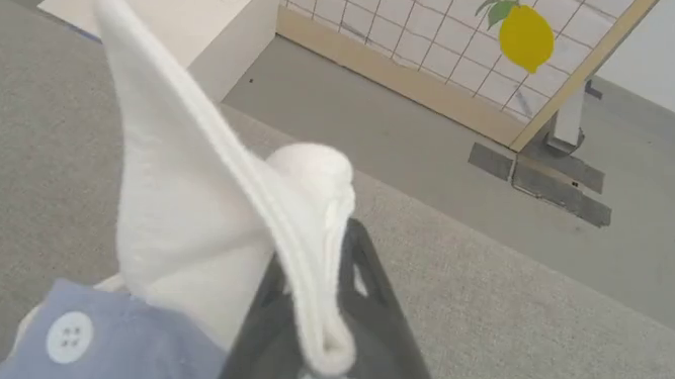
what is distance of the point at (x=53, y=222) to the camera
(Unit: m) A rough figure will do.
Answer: It's roughly 0.26 metres from the lens.
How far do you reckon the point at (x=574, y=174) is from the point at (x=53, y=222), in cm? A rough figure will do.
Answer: ~81 centimetres
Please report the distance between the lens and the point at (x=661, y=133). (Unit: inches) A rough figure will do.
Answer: The camera is 36 inches from the point at (x=661, y=133).
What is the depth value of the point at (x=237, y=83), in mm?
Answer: Estimated at 828 millimetres.
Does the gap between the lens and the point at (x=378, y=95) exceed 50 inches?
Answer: No.
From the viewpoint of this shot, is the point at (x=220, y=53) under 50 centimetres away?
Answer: No.
